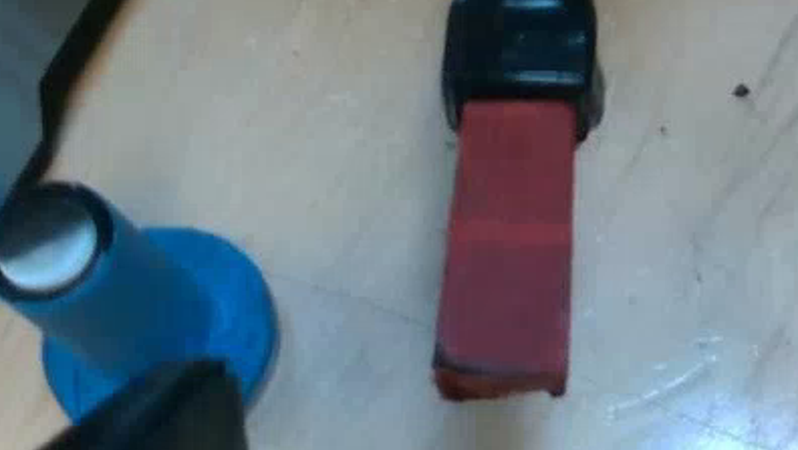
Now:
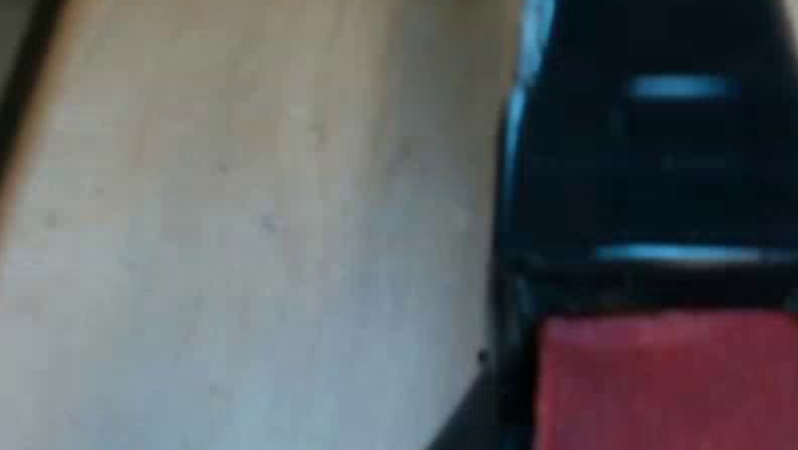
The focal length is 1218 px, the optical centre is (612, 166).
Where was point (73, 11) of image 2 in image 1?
out of view
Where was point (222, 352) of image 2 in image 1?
[302, 34]
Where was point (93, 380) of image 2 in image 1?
[215, 31]
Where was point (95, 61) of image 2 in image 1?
out of view
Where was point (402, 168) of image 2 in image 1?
out of view
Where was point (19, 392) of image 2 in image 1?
[167, 27]
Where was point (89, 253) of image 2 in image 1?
out of view
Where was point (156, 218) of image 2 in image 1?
out of view
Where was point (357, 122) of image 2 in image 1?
out of view
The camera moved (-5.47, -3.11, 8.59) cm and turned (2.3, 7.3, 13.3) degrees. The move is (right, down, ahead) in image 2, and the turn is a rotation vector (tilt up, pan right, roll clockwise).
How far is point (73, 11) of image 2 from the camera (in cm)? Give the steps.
Same point in image 1: out of view, so can't triangulate
Estimated depth ≈ 24.9 cm
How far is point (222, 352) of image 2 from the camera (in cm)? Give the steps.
Same point in image 1: (302, 34)
Lens distortion: small
Without the rotation = (302, 34) rotated by (-2.3, -7.3, -13.3) degrees = (115, 175)
Disparity in y = 175 − 352 = -177 px
Pixels from centre = 175 − 166 = 9 px
Depth = (focal length × move down − pixels from centre × move ahead) ÷ disparity = (1218 × (-3.11) − 9 × 8.59) ÷ (-177) = (-3787.98 − 77.31) ÷ (-177) = -3865.29 ÷ (-177) = 21.8 cm
